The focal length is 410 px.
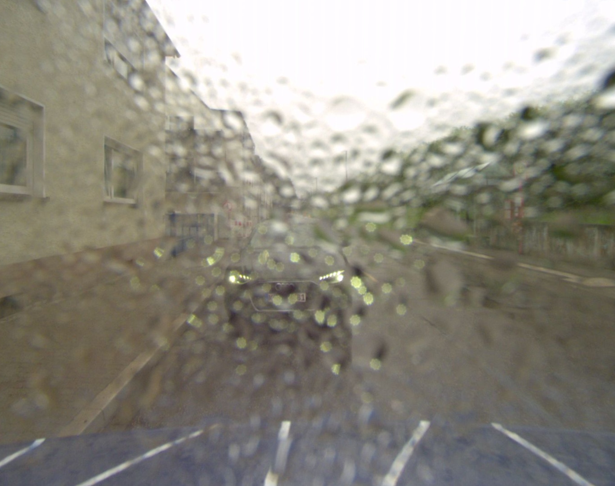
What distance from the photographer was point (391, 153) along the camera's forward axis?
3568cm

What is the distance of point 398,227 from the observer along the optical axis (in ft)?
83.6

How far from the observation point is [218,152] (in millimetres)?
28039

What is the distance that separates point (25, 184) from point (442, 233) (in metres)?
19.6

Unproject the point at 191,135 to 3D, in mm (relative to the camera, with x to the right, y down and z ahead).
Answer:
(-7879, -7204, 26668)

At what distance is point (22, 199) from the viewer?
582 centimetres

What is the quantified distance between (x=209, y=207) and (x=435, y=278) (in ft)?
68.3

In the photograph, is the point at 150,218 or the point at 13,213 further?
the point at 150,218

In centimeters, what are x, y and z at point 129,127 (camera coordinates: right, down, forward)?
(-426, -275, 938)

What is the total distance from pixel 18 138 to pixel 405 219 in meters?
23.9

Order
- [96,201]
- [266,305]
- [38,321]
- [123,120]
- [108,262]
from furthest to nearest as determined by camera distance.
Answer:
[123,120] > [108,262] > [96,201] > [38,321] > [266,305]

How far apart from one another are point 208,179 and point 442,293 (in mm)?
21301

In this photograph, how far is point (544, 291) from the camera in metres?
8.99

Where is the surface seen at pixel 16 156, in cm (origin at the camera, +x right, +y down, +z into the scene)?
(-451, -134, 604)

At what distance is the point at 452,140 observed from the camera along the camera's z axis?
2224 centimetres

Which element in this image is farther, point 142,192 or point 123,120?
point 142,192

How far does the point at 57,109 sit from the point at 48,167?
3.32ft

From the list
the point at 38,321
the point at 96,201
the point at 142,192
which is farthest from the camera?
the point at 142,192

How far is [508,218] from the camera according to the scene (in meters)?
15.1

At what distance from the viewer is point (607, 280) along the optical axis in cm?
937

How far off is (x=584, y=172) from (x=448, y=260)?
16.9ft

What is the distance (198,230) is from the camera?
17.8 m

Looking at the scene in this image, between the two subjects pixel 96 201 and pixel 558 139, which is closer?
pixel 96 201
